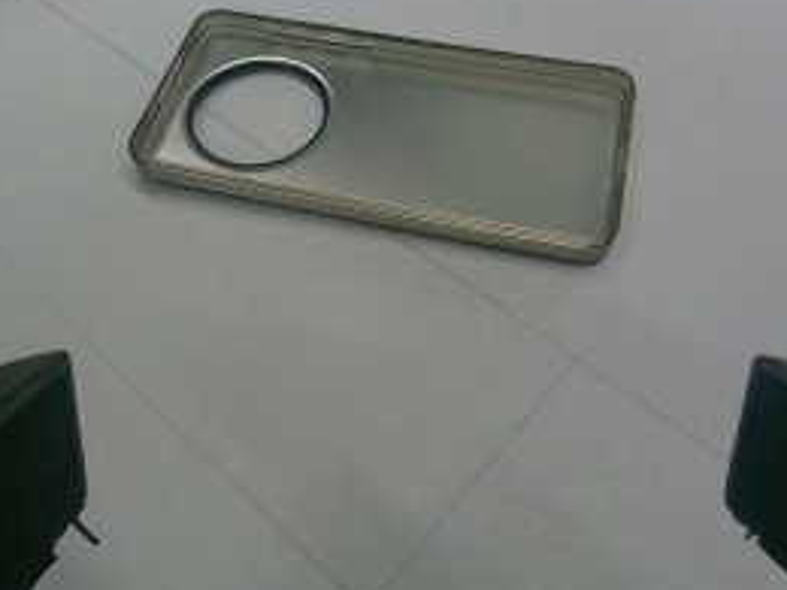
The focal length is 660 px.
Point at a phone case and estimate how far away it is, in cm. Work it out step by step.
Position in the image: (382, 131)
Endpoints: (157, 85), (625, 170)
Size in the image = sqrt((625 - 157)^2 + (170 - 85)^2) = 476 px
Real size ≈ 17.4 cm
Distance = focal length * real size / size in the image = 660 * 17.4 / 476 = 24.1 cm
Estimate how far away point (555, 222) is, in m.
0.214
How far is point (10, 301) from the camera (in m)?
0.219
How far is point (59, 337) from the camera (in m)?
0.211
